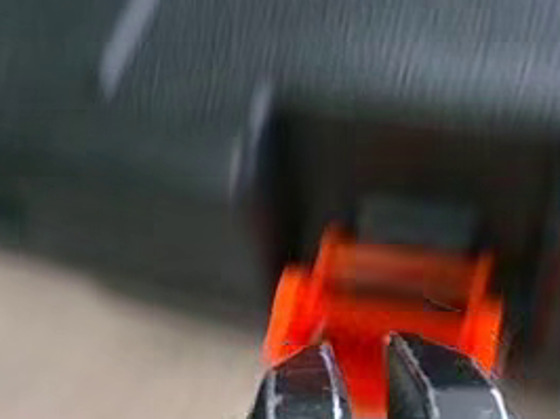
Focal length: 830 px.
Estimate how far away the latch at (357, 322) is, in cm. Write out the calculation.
Actual size ~ 3.2 cm
Endpoints: (273, 307), (503, 348)
Size in the image = sqrt((503 - 273)**2 + (348 - 307)**2) = 234 px
Distance from the camera = focal length * actual size / size in the image = 830 * 3.2 / 234 = 11.4 cm
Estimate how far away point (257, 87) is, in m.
0.10
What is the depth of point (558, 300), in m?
0.11
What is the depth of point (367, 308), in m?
0.11
